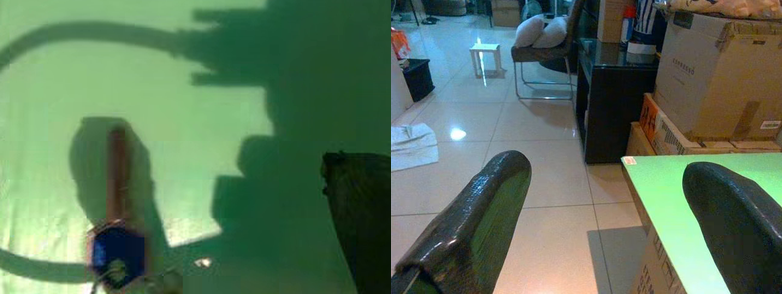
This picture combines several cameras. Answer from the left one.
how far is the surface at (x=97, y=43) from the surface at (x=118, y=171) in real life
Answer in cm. 3.9 centimetres
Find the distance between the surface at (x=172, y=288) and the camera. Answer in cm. 13.2 centimetres
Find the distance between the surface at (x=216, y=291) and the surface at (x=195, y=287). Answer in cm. 0.6 centimetres
